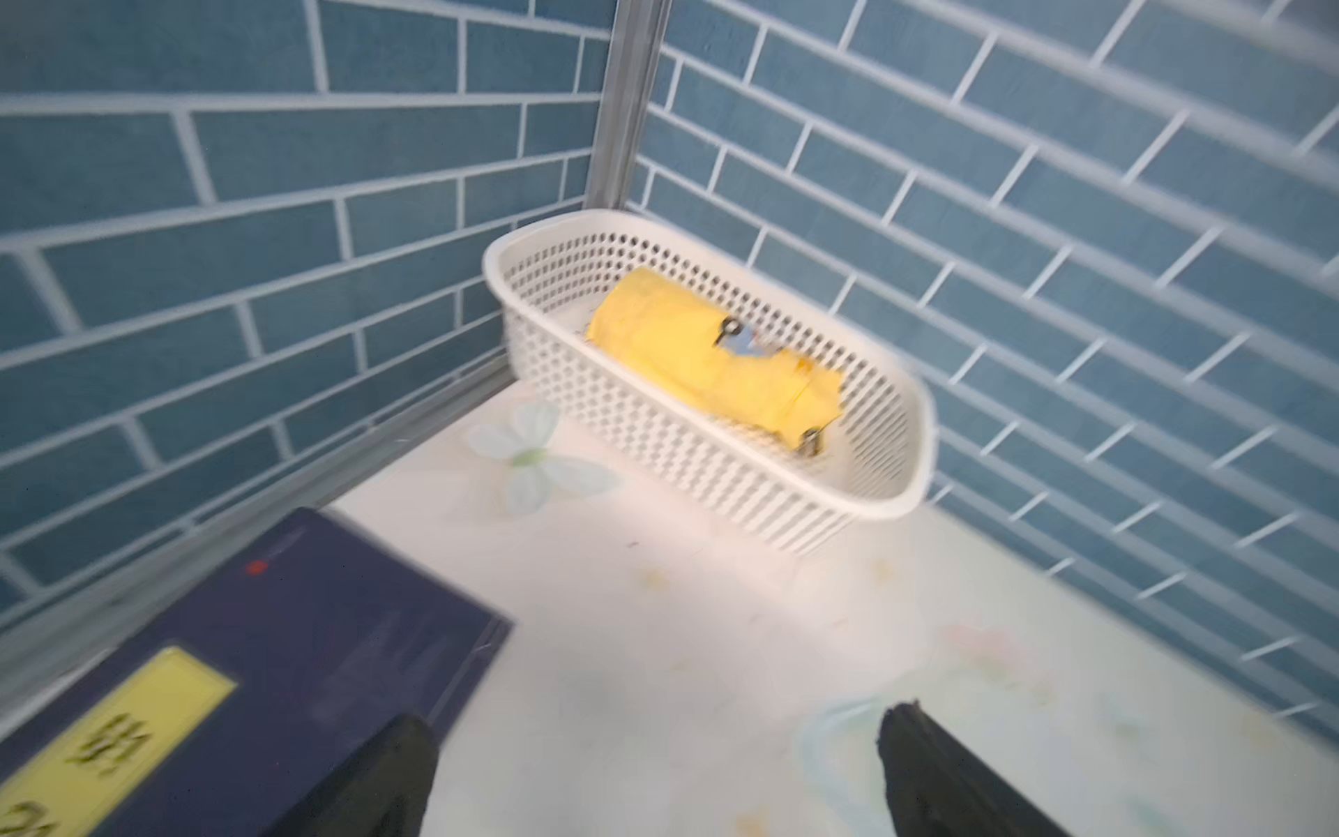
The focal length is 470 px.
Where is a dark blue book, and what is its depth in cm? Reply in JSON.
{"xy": [305, 636], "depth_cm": 22.6}
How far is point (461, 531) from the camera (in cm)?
29.4
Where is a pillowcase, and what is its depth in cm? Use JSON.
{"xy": [709, 353], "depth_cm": 42.9}
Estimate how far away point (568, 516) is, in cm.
32.3
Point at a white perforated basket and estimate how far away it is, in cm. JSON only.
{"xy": [918, 434], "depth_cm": 35.8}
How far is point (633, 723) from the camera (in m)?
0.248
